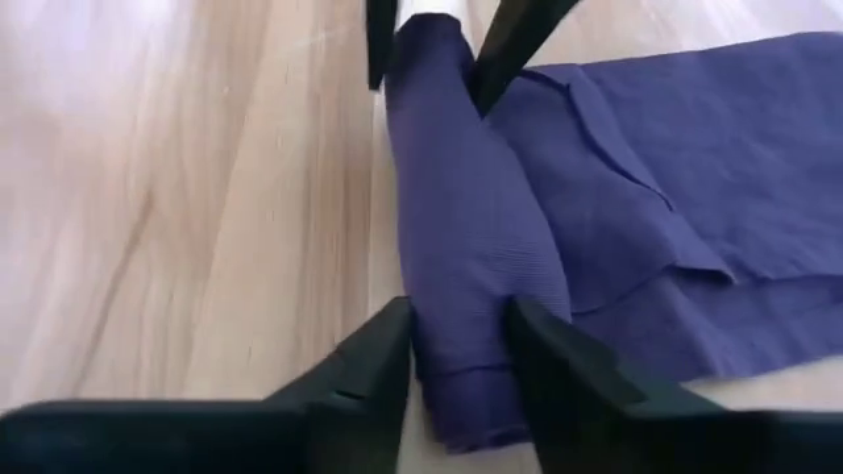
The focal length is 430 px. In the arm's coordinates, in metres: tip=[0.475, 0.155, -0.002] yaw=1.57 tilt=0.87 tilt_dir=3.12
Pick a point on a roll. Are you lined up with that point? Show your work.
Roll: at (460, 225)
Going straight down, the gripper lands at: (463, 311)
Error right in the image ≈ -0.001 m
Error up in the image ≈ 0.017 m
Image right, in the arm's axes = (cos(yaw), sin(yaw)) = (cos(1.57), sin(1.57)) = (0.001, 1.000)
Image up, in the arm's axes = (-sin(yaw), cos(yaw)) = (-1.000, 0.001)
Move = error right × image right + error up × image up = -0.001 × (0.001, 1.000) + 0.017 × (-1.000, 0.001) = (-0.017, -0.001) m
Goal = tip + move = (0.475, 0.155) + (-0.017, -0.001) = (0.458, 0.154) m
Length of the move = √((-0.017)² + (-0.001)²) = 0.017 m
Lined up (within 0.02 m)? 0.017 < 0.02, so yes
